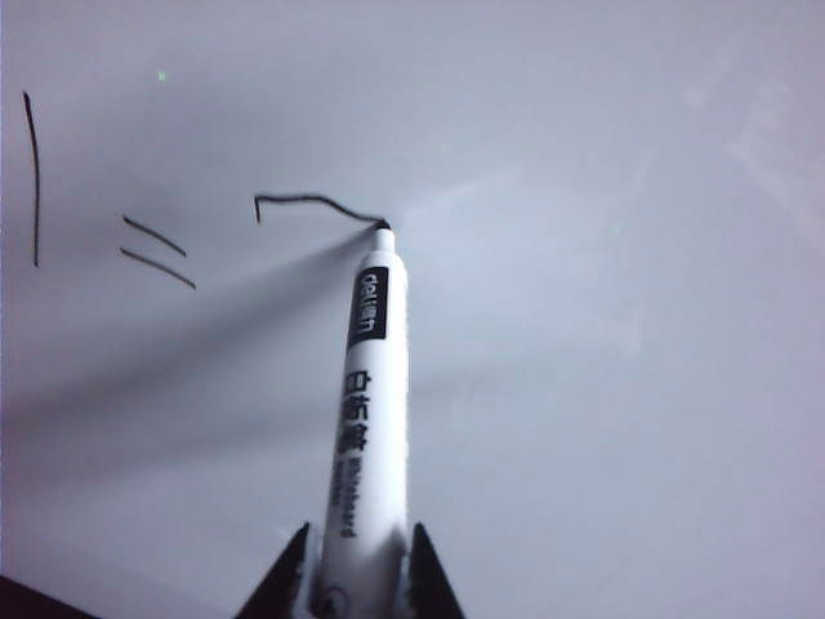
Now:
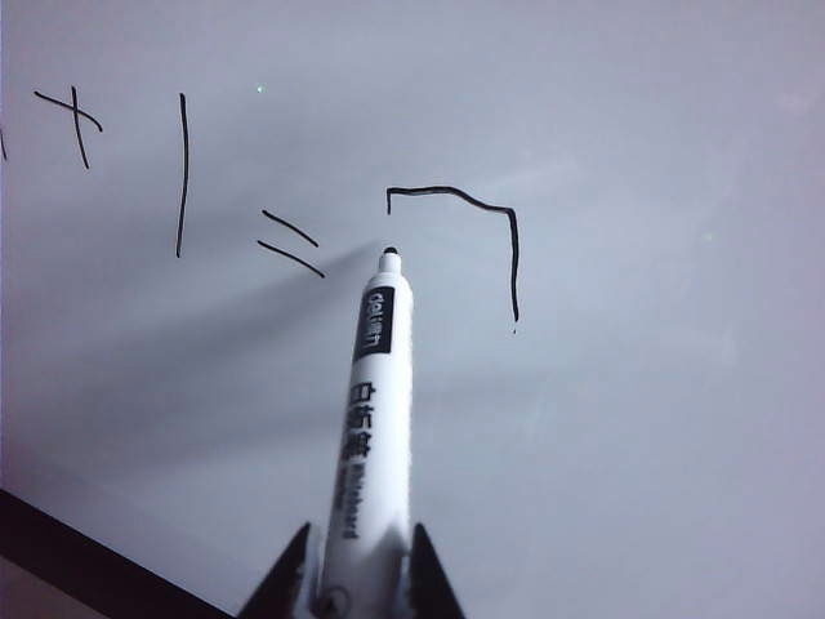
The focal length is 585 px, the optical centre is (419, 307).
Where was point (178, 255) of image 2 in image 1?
[36, 267]
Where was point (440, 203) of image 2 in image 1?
[309, 212]
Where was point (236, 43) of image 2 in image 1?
[81, 41]
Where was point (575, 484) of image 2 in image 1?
[462, 488]
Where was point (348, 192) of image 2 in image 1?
[214, 200]
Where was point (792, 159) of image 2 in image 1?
[638, 172]
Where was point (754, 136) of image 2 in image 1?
[603, 149]
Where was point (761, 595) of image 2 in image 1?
[639, 584]
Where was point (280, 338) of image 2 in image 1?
[154, 352]
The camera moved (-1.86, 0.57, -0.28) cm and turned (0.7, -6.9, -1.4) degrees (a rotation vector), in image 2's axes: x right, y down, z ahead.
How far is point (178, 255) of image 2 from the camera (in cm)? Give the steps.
Same point in image 1: (36, 267)
Lens distortion: small
With the camera's turn undone = (36, 267) rotated by (-0.7, 6.9, 1.4) degrees = (131, 269)
Disparity in x = 131 - 178 = -47 px
Pixels from centre = 131 - 419 = -288 px
Depth = (focal length * move right - pixels from centre * move ahead) / disparity = (585 * (-1.86) - (-288) * (-0.28)) / (-47) = (-1088.1 - 80.64) / (-47) = -1168.74 / (-47) = 24.9 cm
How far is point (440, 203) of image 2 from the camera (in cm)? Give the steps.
Same point in image 1: (309, 212)
Lens distortion: small
With the camera's turn undone = (309, 212) rotated by (-0.7, 6.9, 1.4) degrees = (383, 219)
Disparity in x = 383 - 440 = -57 px
Pixels from centre = 383 - 419 = -36 px
Depth = (focal length * move right - pixels from centre * move ahead) / disparity = (585 * (-1.86) - (-36) * (-0.28)) / (-57) = (-1088.1 - 10.08) / (-57) = -1098.18 / (-57) = 19.3 cm
